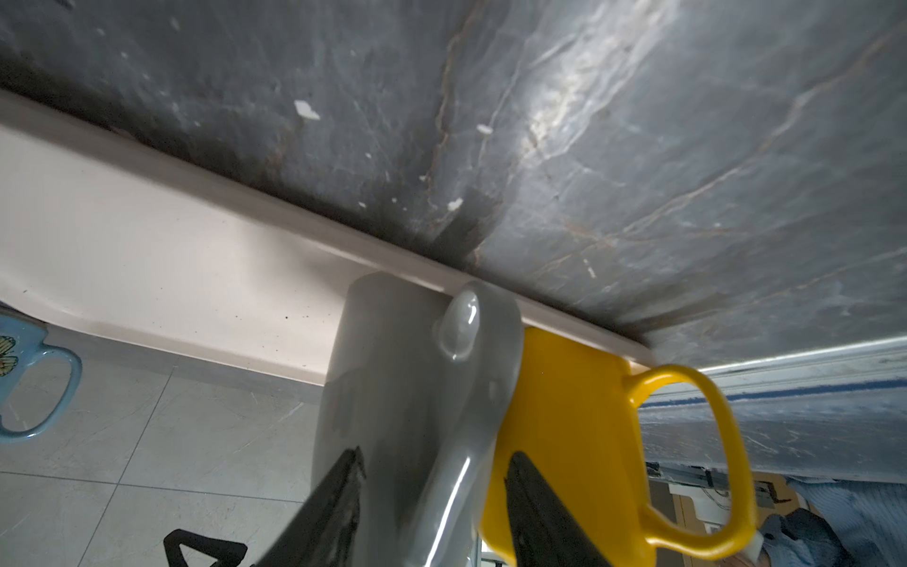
To bring the handle at x=713, y=546 horizontally closer to the yellow mug at x=571, y=422, is moving it leftward in the image the wrong way?
Answer:
no
Treated as a south-up map, would the handle at x=713, y=546 lie to the north of the yellow mug at x=571, y=422?
Answer:
yes
After rotating this photo by 360 degrees, is the yellow mug at x=571, y=422 to the left or right of the handle at x=713, y=546?
Answer:
left
